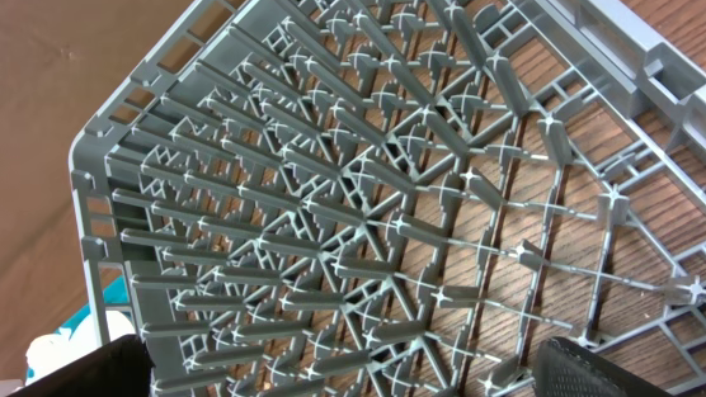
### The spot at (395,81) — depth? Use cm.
Around 37.8 cm.

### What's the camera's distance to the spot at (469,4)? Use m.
Somewhere near 0.366 m.

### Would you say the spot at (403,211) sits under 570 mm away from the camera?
yes

